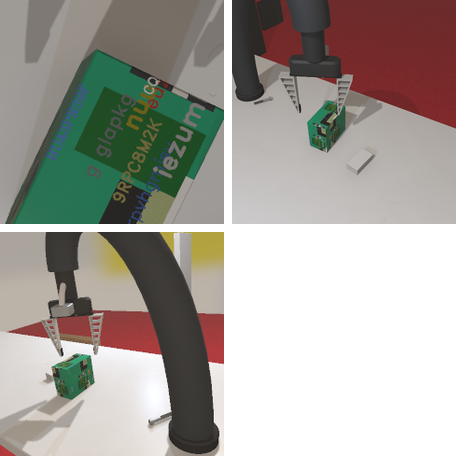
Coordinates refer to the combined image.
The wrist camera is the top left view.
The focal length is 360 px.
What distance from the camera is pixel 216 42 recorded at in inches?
9.03

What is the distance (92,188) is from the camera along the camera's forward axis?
5.35 inches

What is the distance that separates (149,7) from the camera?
8.72 inches

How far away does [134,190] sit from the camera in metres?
0.138

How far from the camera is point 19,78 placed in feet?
0.700

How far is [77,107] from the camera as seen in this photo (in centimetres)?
13.2

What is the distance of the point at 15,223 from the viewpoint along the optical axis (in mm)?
133
